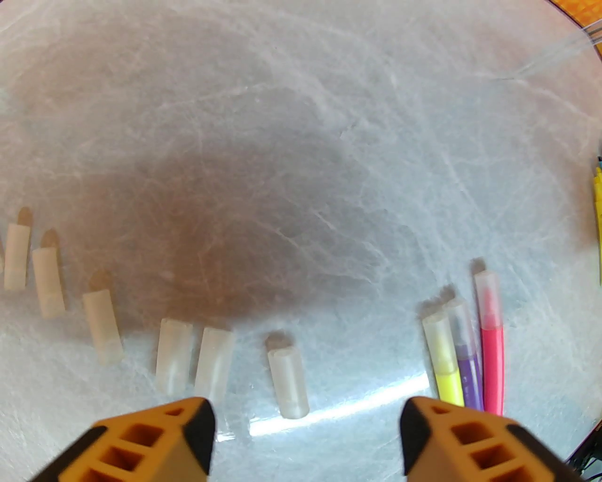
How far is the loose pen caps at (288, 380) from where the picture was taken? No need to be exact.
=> 15 cm
